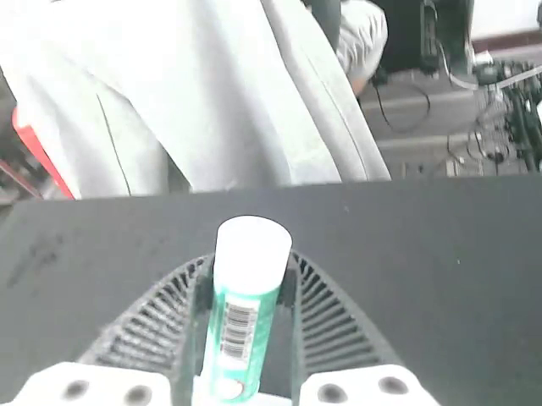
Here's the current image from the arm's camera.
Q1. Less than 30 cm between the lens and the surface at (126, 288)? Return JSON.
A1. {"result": false}

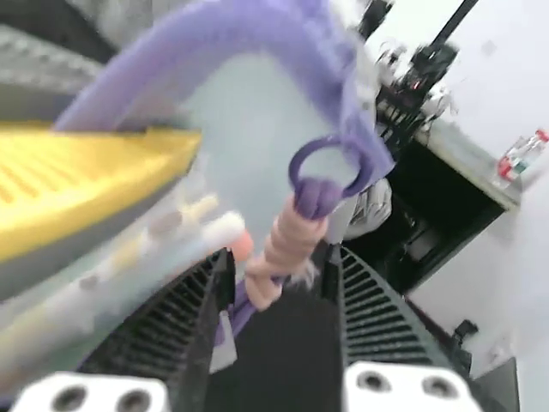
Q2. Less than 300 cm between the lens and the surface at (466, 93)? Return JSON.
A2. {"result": true}

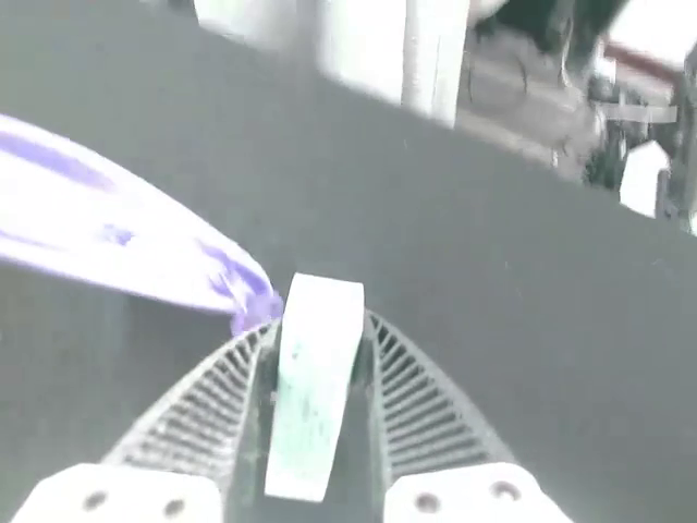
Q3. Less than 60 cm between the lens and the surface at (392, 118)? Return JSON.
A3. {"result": true}

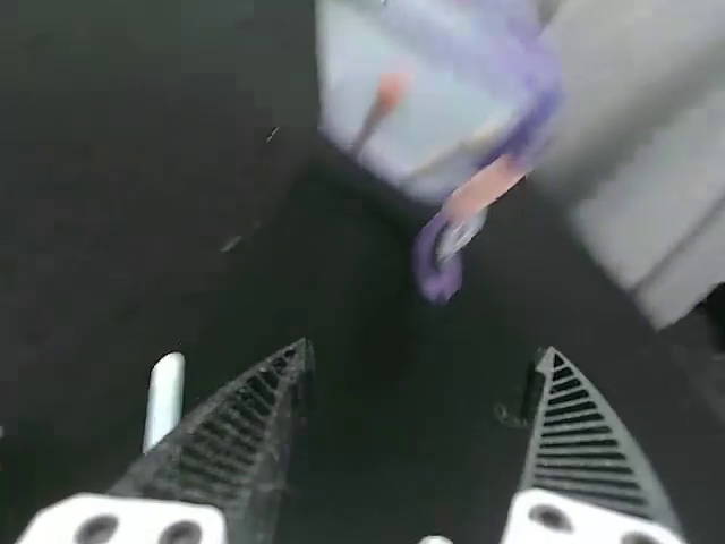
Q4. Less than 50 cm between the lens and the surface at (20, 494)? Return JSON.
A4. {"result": true}

